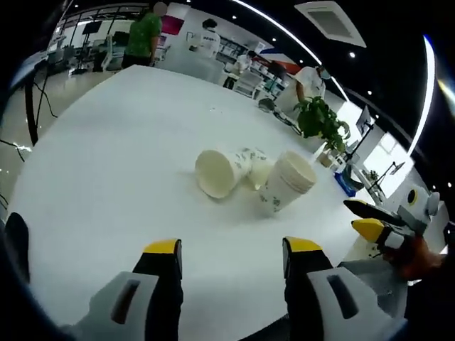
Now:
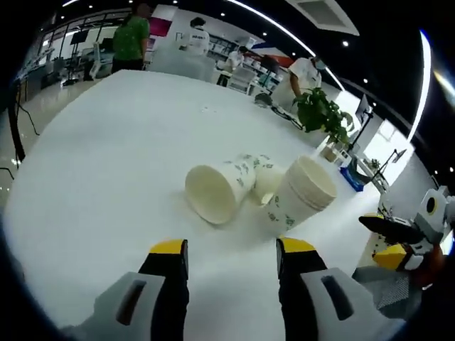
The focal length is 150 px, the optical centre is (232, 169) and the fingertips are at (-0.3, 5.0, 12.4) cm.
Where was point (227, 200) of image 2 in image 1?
[228, 178]
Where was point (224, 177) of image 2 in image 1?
[227, 160]
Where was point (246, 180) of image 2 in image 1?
[243, 165]
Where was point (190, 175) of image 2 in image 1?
[201, 157]
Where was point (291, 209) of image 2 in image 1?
[278, 192]
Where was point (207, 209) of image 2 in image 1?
[210, 186]
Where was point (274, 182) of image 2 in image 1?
[266, 171]
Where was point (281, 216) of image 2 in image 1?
[269, 197]
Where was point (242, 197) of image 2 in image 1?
[239, 177]
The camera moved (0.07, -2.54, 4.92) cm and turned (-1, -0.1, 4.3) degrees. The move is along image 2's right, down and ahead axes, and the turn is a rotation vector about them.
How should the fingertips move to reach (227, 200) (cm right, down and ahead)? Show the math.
In image 1: (228, 178)
Lens distortion: small
Corrected for the turn = (228, 178) rotated by (1, 0.1, -4.3) degrees = (229, 176)
Shift in y = 176 - 200 = -24 px
Pixels from centre = 176 - 169 = 7 px
Depth = (focal length * move down - pixels from centre * move ahead) / shift = (150 * (-2.54) - 7 * 4.92) / (-24) = (-381 - 34.44) / (-24) = -415.44 / (-24) = 17.3 cm
Right of the camera = (x - centre x) * depth / focal length = (227 - 232) * 17.3 / 150 = -0.6 cm
Down from the camera = (y - centre y) * depth / focal length = (200 - 169) * 17.3 / 150 = 3.6 cm
Offset = (right, down, depth) - fingertips = (-0.6, 3.6, 17.3) - (-0.3, 5.0, 12.4) = (-0.3, -1.4, 4.9) cm
If I closed now, would that point be between the fingertips? no
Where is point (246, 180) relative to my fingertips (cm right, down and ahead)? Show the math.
In image 1: (243, 165)
Lens distortion: small
Corrected for the turn = (243, 165) rotated by (1, 0.1, -4.3) degrees = (243, 162)
Shift in y = 162 - 180 = -18 px
Pixels from centre = 162 - 169 = -7 px
Depth = (focal length * move down - pixels from centre * move ahead) / shift = (150 * (-2.54) - (-7) * 4.92) / (-18) = (-381 - (-34.44)) / (-18) = -346.56 / (-18) = 19.3 cm
Right of the camera = (x - centre x) * depth / focal length = (246 - 232) * 19.3 / 150 = 1.8 cm
Down from the camera = (y - centre y) * depth / focal length = (180 - 169) * 19.3 / 150 = 1.4 cm
Offset = (right, down, depth) - fingertips = (1.8, 1.4, 19.3) - (-0.3, 5.0, 12.4) = (2.1, -3.6, 6.9) cm
If I closed now, would that point be between the fingertips? no
